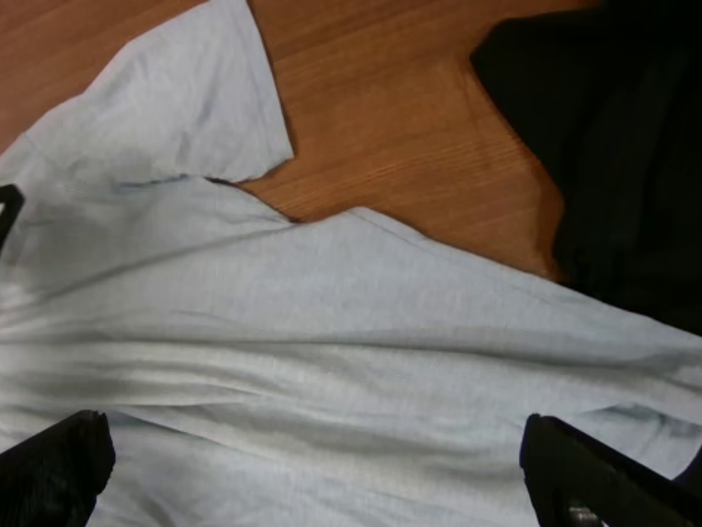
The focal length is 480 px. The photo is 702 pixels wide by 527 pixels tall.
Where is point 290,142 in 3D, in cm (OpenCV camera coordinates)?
(-4.8, -9.3, 36.5)

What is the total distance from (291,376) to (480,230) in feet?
0.558

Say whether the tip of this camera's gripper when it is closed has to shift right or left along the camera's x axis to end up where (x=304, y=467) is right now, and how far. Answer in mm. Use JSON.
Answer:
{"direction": "left", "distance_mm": 26}

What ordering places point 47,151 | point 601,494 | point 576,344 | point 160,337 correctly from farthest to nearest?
point 47,151, point 160,337, point 576,344, point 601,494

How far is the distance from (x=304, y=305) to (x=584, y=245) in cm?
19.4

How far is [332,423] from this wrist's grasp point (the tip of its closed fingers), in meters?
0.255

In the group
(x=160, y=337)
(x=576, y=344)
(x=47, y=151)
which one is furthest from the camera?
(x=47, y=151)

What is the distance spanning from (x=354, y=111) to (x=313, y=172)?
0.055m

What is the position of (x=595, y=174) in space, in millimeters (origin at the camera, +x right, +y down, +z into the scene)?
(163, -59, 328)

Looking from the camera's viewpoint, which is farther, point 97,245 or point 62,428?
point 97,245

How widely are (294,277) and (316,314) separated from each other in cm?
3.2

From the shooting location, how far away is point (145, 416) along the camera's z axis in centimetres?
35.3

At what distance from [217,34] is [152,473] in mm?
353

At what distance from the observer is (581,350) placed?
322 millimetres

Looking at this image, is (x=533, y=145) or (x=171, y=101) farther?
(x=171, y=101)

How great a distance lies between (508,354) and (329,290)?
5.11 inches

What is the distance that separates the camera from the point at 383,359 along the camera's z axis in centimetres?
33.7

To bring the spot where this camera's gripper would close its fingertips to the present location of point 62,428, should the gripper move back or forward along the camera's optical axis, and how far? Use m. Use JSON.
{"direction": "back", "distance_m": 0.017}

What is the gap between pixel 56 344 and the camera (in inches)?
14.57

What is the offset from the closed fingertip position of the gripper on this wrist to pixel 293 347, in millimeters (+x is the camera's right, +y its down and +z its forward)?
(-35, 27, 252)

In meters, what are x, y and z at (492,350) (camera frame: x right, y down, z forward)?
(0.095, 0.059, 0.330)

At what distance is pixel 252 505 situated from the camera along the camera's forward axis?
0.336 metres

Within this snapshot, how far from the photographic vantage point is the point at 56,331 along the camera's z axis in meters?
0.371

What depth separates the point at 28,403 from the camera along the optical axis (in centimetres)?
36.7

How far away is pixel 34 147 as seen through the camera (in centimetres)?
39.5

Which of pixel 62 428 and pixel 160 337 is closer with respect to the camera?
pixel 62 428

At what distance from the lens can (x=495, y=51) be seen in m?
0.347
